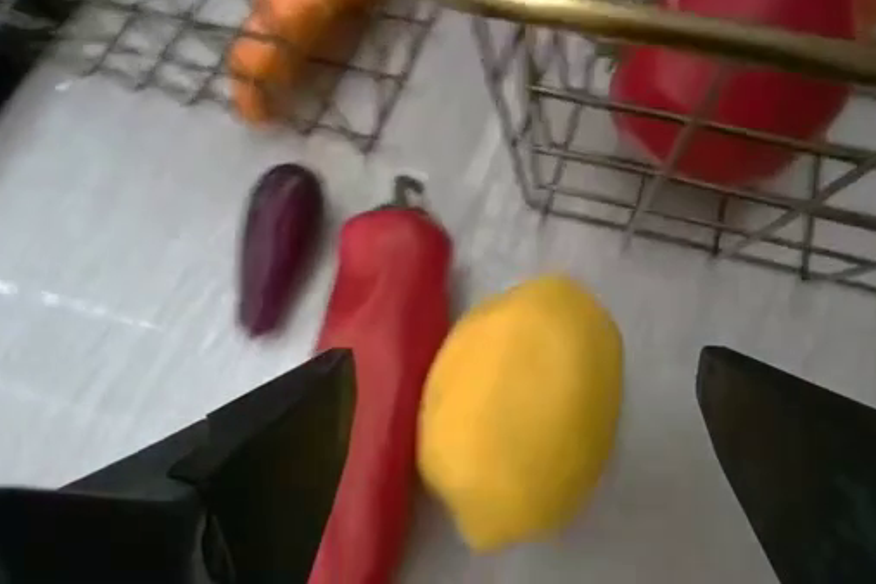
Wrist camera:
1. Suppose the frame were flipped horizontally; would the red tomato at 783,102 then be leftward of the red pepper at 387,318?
yes
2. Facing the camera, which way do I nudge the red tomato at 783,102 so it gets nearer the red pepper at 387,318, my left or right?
right
